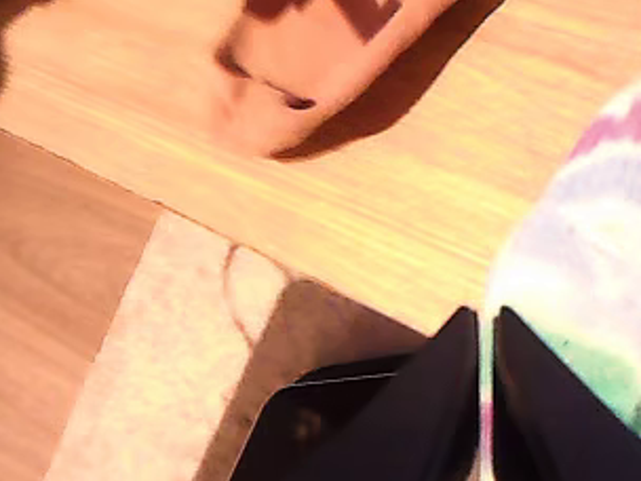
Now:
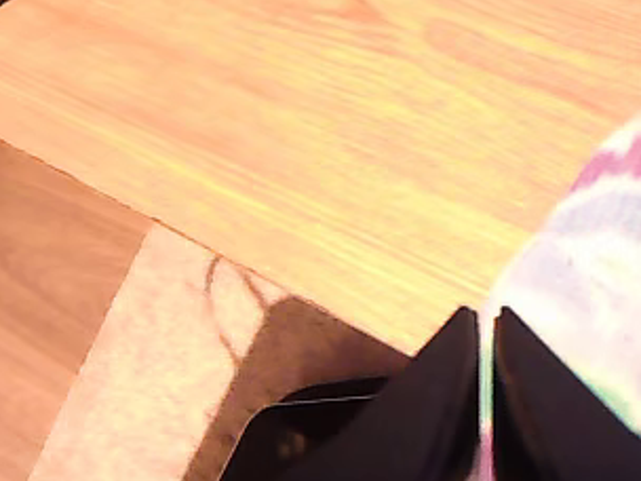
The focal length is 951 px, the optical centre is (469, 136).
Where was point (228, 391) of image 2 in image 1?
[244, 374]
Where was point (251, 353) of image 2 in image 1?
[265, 335]
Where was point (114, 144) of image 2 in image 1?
[114, 128]
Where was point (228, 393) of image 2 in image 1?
[244, 376]
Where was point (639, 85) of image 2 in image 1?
[637, 48]
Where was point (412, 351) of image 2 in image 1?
[418, 324]
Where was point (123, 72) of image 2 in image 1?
[119, 56]
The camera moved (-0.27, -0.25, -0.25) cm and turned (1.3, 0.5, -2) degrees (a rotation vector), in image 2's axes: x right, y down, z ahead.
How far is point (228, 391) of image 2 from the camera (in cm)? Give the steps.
Match in image 1: (244, 374)
Lens distortion: small
Without the rotation = (244, 374) rotated by (-1.3, -0.5, 2) degrees = (225, 389)
Disparity in x = 225 - 228 = -3 px, too small to triangulate
Estimated depth ≈ 113.4 cm
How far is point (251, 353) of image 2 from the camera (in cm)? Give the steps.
Match in image 1: (265, 335)
Lens distortion: small
Without the rotation = (265, 335) rotated by (-1.3, -0.5, 2) degrees = (248, 351)
Disparity in x = 248 - 251 = -3 px, too small to triangulate
Estimated depth ≈ 113.8 cm
